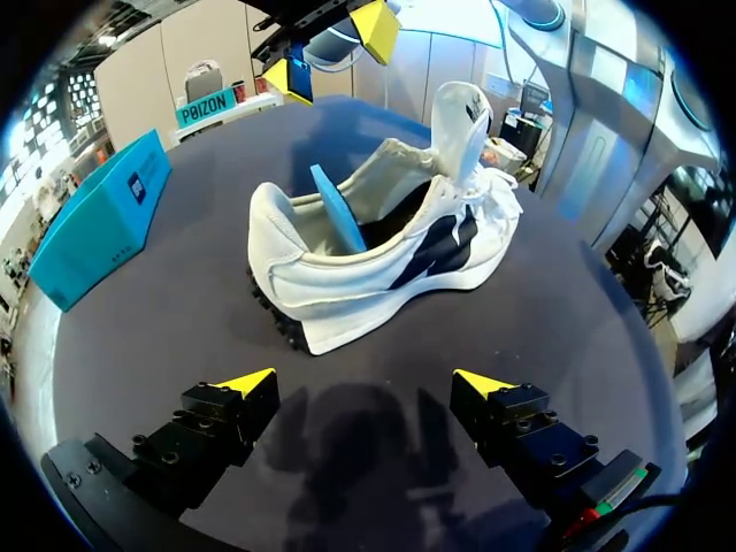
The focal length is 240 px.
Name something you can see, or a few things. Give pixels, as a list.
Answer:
- shoe [380, 246]

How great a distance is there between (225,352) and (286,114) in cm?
74.2

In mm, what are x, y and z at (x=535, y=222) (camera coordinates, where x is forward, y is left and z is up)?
(291, -251, 87)

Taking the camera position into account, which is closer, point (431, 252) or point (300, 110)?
point (431, 252)

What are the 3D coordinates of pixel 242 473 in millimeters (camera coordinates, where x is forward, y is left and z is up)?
(123, 95, -146)

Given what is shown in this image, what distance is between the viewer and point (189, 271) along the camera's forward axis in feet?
0.780

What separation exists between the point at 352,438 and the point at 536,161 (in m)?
2.974

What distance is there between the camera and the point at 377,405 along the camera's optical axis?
163 millimetres

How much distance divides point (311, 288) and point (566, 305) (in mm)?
271

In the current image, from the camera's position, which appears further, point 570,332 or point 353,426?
point 570,332

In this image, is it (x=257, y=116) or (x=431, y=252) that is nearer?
(x=431, y=252)

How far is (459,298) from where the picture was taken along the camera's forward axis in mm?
217

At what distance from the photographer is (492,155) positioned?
1713 millimetres

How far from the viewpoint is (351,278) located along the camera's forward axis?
0.459 feet

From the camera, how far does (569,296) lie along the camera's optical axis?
0.215 m

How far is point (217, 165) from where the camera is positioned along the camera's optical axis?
409 millimetres

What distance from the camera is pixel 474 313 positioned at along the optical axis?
0.207 metres
